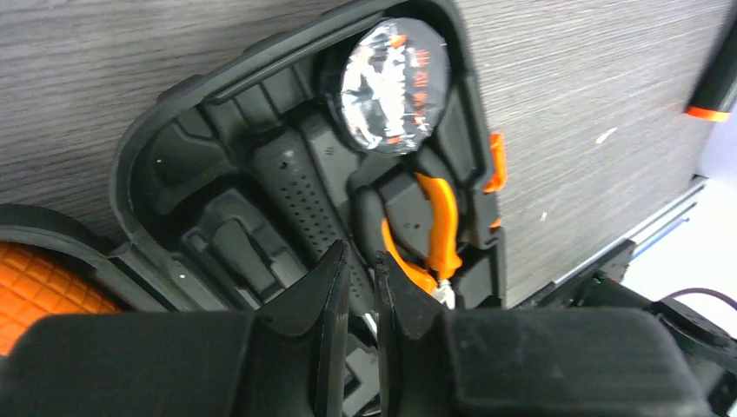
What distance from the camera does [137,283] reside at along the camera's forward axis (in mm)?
119

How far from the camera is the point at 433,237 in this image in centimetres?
21.0

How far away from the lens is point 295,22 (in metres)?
0.143

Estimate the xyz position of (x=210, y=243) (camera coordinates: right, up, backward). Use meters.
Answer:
(-0.057, -0.012, -0.134)

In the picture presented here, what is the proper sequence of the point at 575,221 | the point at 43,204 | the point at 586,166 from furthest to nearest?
1. the point at 575,221
2. the point at 586,166
3. the point at 43,204

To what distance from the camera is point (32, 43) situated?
0.106m

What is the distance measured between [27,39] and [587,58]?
0.299 meters

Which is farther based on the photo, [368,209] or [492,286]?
[492,286]

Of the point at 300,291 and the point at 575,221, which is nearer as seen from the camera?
the point at 300,291

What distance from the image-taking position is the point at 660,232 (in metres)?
0.543

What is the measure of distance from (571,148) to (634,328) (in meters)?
0.305

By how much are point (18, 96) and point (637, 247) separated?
0.623m

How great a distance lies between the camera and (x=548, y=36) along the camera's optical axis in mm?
228

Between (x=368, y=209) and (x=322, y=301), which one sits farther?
(x=368, y=209)

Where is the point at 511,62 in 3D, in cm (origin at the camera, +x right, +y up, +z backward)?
(8.4, 8.6, -21.9)

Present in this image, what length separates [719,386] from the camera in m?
0.316

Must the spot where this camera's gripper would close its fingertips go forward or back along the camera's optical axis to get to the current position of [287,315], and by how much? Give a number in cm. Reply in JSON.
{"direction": "back", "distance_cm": 7.3}

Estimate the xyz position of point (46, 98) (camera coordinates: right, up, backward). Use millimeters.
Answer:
(-97, 33, -112)

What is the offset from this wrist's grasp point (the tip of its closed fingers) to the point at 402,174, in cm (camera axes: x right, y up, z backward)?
(2.0, 3.6, -3.5)

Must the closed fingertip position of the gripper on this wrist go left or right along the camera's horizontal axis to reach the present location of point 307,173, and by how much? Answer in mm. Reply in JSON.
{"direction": "left", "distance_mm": 21}

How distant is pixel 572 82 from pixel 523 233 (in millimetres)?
122

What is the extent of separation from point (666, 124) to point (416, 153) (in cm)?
36.4

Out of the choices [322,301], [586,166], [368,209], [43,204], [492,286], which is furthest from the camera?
[586,166]

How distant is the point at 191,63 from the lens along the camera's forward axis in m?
0.130

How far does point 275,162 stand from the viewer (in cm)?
13.9

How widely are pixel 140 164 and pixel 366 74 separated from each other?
0.080 m

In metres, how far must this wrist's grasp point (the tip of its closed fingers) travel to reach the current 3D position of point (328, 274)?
0.043
